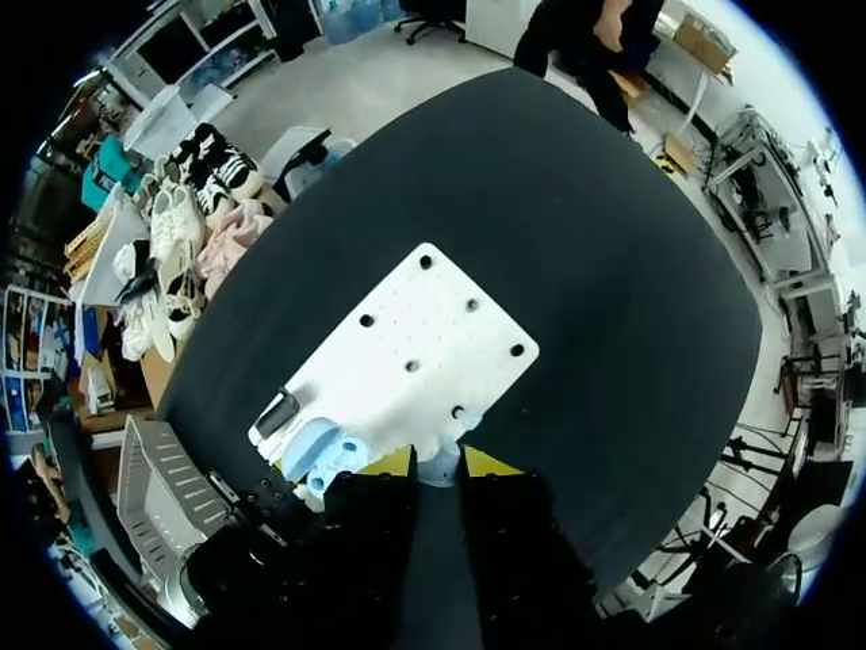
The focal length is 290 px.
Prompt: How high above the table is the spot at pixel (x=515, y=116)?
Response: 0.000 meters

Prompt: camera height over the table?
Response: 0.276 meters

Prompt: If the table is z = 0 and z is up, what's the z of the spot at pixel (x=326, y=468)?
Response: 0.128 meters

